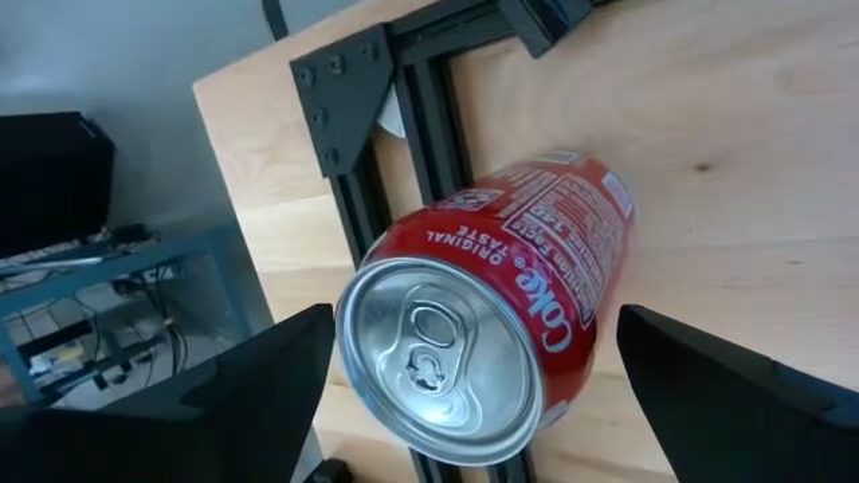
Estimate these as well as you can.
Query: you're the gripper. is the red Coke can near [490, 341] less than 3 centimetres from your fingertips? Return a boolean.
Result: True
